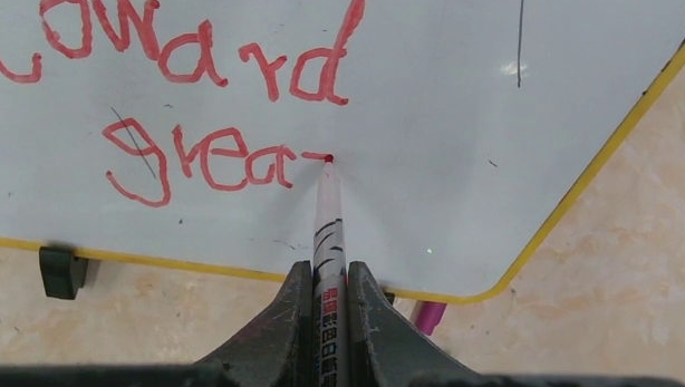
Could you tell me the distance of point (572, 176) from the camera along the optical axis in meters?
0.196

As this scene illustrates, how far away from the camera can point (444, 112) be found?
0.174 metres

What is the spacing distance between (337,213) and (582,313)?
21.2 cm

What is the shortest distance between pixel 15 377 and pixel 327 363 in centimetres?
7.1

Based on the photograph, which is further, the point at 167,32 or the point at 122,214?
the point at 122,214

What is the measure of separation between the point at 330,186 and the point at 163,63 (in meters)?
0.070

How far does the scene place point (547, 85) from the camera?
0.551 ft

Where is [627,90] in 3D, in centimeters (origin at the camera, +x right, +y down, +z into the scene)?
(10.1, -3.7, 17.0)

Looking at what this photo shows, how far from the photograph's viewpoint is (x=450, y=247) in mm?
223

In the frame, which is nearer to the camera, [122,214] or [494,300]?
[122,214]

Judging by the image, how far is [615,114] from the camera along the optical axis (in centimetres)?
17.7

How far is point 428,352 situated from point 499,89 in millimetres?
116

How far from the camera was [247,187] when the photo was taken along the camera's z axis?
0.196m

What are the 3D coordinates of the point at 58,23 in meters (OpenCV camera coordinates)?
(-0.088, -0.052, 0.150)

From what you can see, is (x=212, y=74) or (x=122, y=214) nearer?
(x=212, y=74)

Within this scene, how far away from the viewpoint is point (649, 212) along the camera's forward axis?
305 millimetres

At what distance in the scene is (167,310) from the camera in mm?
253

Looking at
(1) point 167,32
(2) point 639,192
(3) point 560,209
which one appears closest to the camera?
(1) point 167,32

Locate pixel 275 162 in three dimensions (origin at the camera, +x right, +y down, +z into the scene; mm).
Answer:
(-26, -12, 188)

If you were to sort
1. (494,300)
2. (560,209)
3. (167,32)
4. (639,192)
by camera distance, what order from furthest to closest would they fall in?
(639,192) → (494,300) → (560,209) → (167,32)

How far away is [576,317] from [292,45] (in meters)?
0.243

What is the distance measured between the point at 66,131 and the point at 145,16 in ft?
0.188

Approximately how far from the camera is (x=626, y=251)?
300mm
